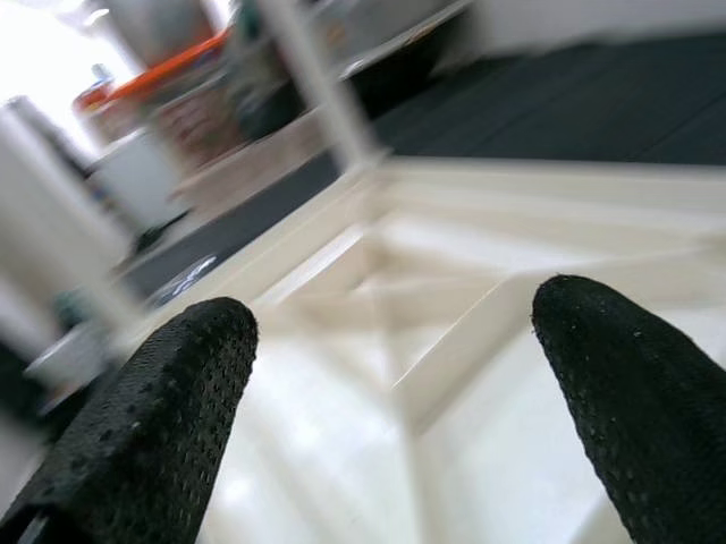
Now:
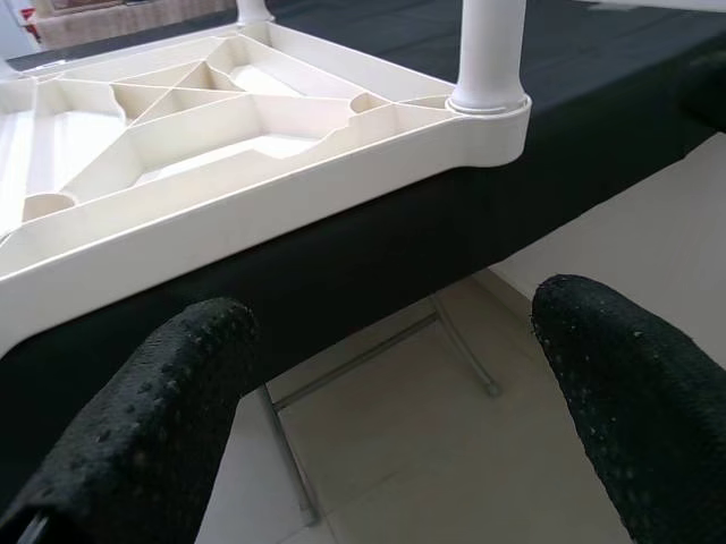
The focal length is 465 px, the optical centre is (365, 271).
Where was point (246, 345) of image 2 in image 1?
on the gripper
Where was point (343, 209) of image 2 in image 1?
out of view
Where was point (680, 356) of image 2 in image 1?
on the gripper
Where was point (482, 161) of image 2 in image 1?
out of view
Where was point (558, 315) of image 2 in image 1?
on the gripper
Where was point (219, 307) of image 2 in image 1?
on the gripper
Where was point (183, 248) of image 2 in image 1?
out of view
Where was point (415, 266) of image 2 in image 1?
out of view
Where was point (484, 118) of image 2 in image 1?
out of view
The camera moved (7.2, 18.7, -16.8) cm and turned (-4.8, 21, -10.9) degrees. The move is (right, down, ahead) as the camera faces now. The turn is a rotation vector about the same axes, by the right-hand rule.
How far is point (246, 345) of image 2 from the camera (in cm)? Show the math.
In image 1: it moves with the camera, so can't triangulate
Estimated depth ~ 9.6 cm
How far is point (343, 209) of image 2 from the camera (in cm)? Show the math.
In image 1: out of view, so can't triangulate
Estimated depth ~ 27.9 cm
